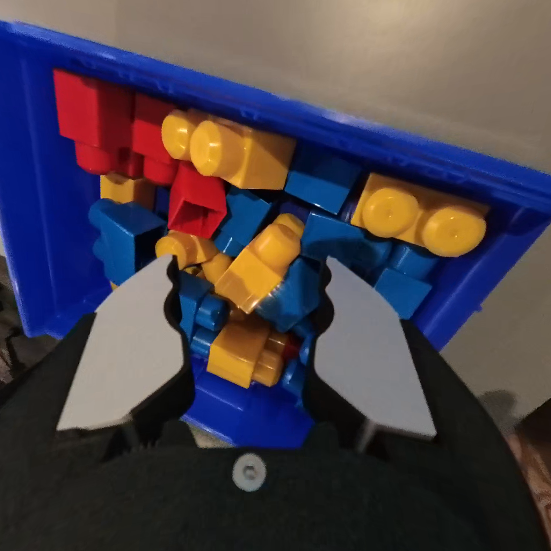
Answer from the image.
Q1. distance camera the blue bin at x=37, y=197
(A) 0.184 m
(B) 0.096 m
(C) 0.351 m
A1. A

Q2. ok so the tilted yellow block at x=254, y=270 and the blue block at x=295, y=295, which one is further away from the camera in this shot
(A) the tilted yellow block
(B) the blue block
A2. B

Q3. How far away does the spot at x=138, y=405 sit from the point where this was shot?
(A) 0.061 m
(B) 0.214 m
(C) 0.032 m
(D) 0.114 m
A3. A

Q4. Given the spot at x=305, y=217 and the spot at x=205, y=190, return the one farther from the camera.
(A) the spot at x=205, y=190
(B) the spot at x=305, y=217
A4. B

